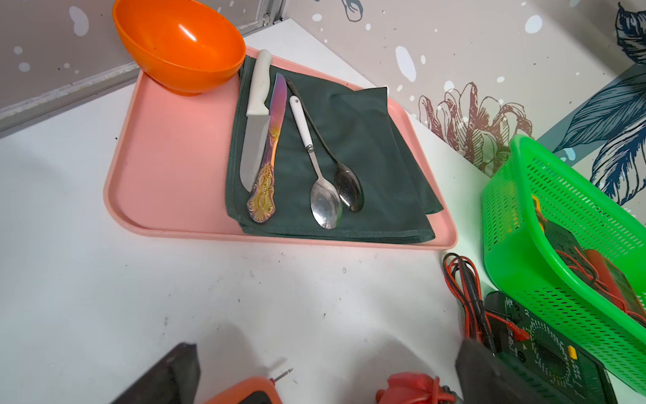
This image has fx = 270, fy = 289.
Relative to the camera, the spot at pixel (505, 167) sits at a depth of 0.416 m.
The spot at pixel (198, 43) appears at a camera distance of 0.297 m.
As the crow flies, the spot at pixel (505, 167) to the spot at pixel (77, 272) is 0.507 m.
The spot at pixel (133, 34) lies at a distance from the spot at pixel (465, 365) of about 0.334 m.
